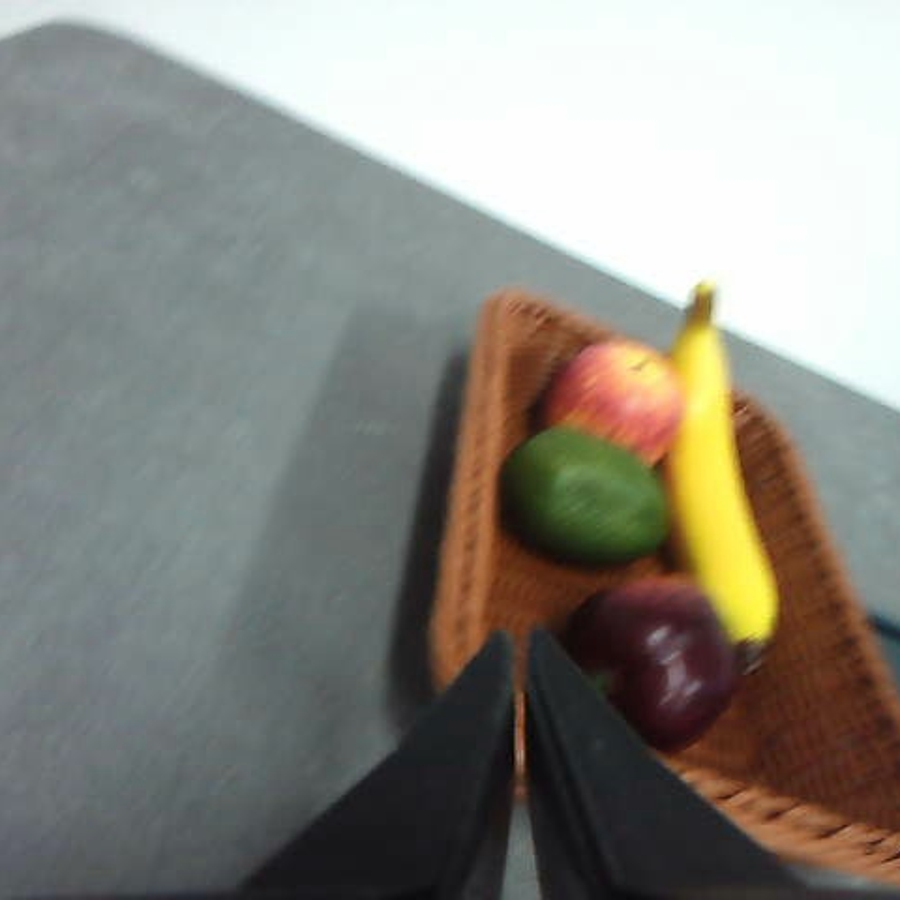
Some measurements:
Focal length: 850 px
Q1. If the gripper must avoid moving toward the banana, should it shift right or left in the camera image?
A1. left

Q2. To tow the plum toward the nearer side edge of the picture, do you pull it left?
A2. no

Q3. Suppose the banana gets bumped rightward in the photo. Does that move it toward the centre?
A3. no

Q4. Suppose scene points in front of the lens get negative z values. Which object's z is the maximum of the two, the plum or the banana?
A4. the plum

